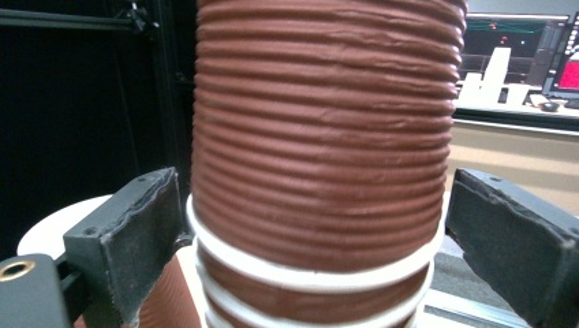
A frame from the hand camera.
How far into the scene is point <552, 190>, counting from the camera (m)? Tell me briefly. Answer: Around 1.29 metres.
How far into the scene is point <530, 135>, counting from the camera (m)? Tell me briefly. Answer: Around 1.26 metres.
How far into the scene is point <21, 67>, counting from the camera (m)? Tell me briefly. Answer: Around 0.83 metres.
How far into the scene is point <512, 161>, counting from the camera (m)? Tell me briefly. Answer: Around 1.31 metres.
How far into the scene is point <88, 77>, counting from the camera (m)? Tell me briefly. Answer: Around 1.00 metres.
